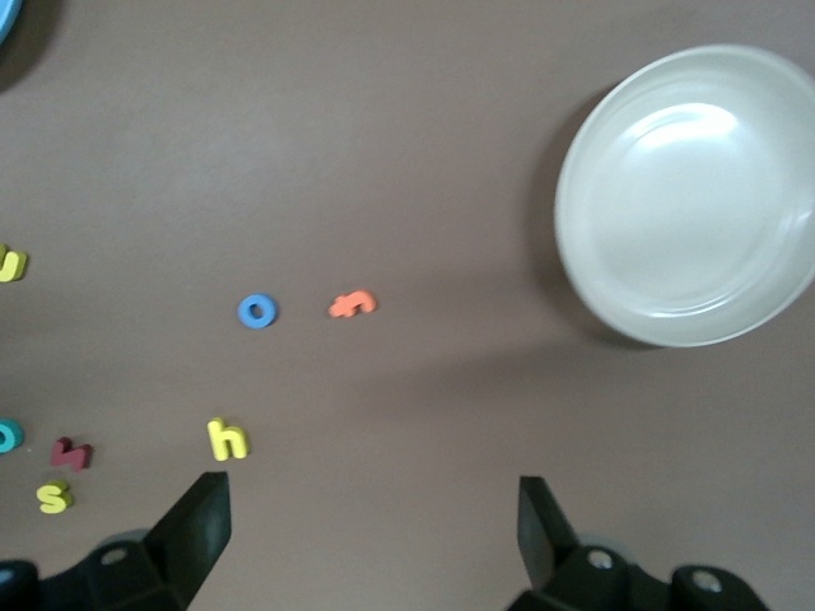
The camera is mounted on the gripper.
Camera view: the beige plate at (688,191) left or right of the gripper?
right

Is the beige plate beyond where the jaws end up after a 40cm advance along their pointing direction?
no

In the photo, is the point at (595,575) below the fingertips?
yes

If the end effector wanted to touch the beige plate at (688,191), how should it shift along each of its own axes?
21.0cm right, then 12.0cm up, then 19.8cm forward

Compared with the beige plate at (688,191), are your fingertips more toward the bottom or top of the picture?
bottom

